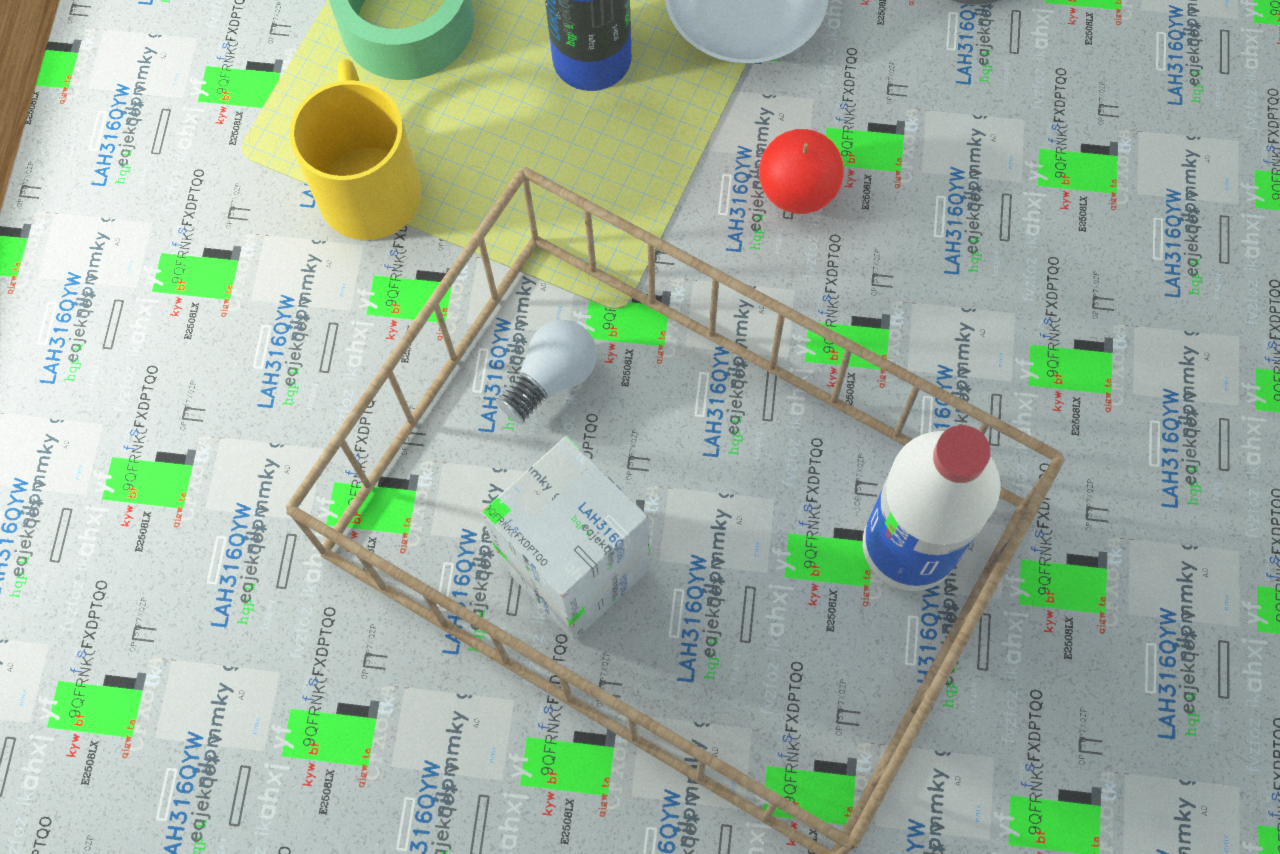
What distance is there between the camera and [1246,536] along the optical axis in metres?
1.07

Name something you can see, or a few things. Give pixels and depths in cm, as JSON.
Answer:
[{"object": "box", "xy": [569, 537], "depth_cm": 94.6}, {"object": "bulb", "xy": [549, 367], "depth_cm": 107.6}]

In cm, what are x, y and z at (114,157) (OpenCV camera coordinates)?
(-38.9, -19.9, 118.2)

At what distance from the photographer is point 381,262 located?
1151mm

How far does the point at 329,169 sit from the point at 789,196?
0.34 meters

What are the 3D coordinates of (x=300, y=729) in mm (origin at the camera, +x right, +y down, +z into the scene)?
(-221, 197, 1041)

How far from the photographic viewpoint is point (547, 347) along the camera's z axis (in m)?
1.08

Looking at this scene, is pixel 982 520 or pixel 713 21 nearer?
pixel 982 520

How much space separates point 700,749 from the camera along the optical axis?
92.3 centimetres

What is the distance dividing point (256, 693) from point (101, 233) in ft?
1.19

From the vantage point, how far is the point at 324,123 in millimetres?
1123

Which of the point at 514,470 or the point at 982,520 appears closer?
the point at 982,520

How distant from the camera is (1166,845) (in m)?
1.01

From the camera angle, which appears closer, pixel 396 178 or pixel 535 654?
pixel 535 654

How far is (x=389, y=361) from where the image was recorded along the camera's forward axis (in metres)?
1.00

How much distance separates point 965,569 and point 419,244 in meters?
0.45

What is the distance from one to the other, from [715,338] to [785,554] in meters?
0.16

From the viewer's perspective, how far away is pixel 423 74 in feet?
3.92
